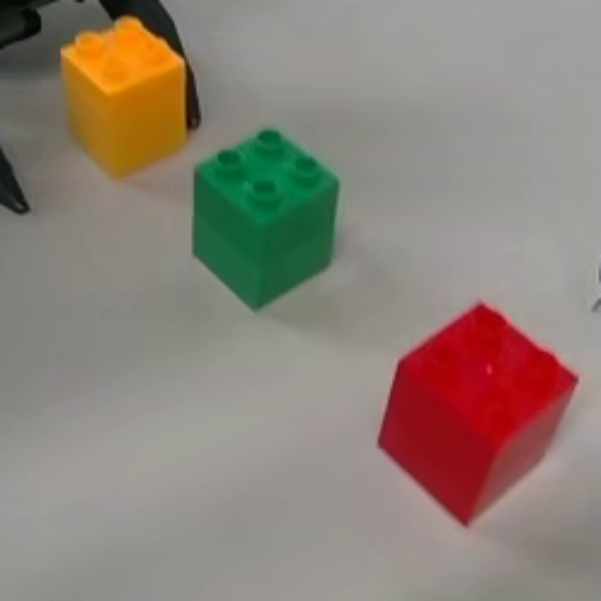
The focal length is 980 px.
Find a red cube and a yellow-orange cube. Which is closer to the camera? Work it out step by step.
Red cube: at (478, 396), depth: about 21.5 cm
Yellow-orange cube: at (124, 78), depth: about 30.6 cm
Compare the depths: 21.5 < 30.6
Closer to the camera: red cube
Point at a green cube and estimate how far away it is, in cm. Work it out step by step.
Position in the image: (262, 224)
Endpoints: (210, 268), (317, 162)
Apparent span = sqrt((317 - 210)^2 + (268 - 162)^2) = 151 px
True span: about 4.4 cm
Depth = focal length * true span / apparent span = 980 * 4.4 / 151 = 28.6 cm
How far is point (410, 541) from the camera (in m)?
0.226
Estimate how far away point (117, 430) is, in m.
0.250
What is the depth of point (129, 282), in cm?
28.9
